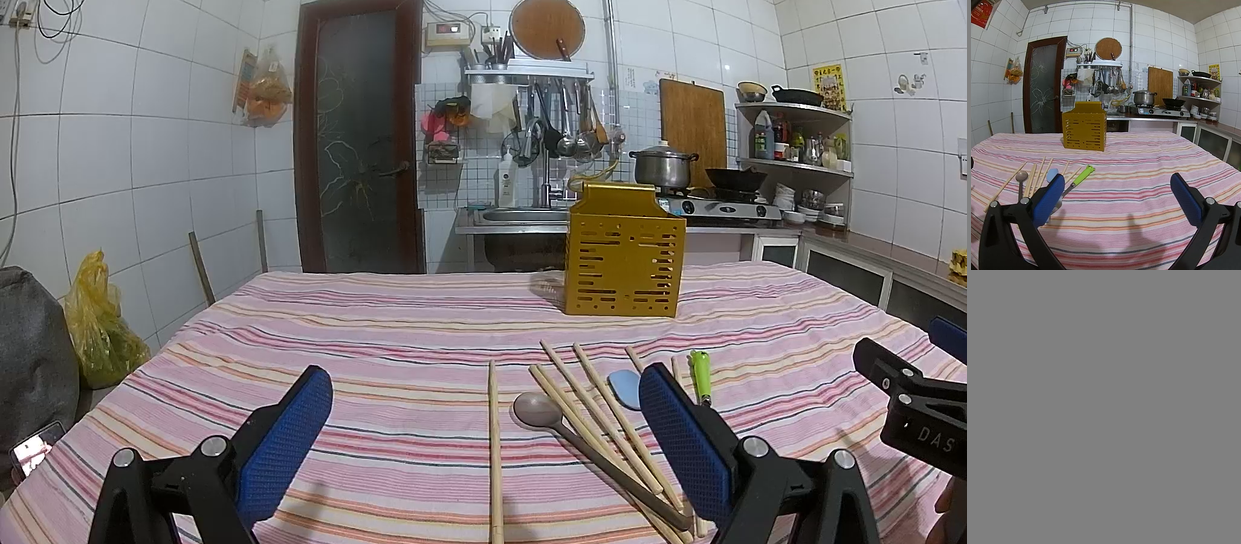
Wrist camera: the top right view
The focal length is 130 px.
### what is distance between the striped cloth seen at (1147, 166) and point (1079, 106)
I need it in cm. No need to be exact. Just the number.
34

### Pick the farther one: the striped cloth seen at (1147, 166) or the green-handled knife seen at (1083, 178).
striped cloth

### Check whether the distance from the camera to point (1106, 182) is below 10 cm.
no

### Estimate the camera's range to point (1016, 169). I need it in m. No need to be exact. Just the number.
0.29

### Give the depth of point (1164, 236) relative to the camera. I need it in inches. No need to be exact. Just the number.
5

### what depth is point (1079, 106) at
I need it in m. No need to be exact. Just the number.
0.49

